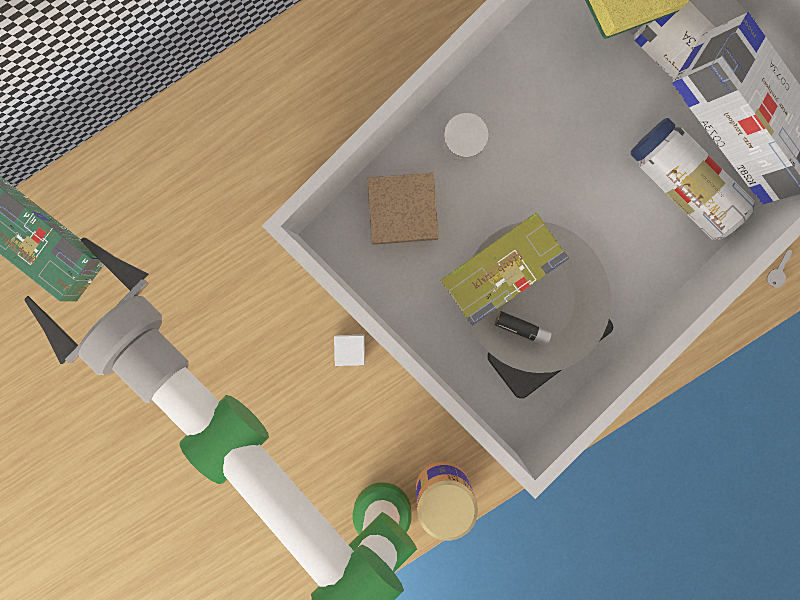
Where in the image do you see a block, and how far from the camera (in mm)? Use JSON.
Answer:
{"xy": [349, 350], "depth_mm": 1122}

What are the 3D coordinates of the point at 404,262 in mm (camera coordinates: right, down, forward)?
(5, -45, 1152)

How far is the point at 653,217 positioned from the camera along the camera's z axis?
3.776 feet

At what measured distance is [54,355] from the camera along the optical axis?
1.16 meters

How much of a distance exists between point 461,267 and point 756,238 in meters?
0.33

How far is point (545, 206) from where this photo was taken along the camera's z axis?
1151 mm

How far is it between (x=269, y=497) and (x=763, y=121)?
633mm

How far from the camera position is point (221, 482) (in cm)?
83.7

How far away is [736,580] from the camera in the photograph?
75.84 inches

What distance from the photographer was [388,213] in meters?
1.12

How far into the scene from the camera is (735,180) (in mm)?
1150

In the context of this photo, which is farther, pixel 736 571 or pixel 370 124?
pixel 736 571

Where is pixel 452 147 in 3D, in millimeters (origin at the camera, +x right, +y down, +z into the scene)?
(61, -176, 1101)

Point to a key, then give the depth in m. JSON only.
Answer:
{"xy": [778, 272], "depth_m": 1.151}

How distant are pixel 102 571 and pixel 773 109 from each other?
0.94m

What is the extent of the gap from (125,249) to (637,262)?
62.0 cm

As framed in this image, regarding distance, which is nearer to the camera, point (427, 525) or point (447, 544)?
point (427, 525)

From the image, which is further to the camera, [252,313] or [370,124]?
[252,313]

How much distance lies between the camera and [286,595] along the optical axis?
1.16 m
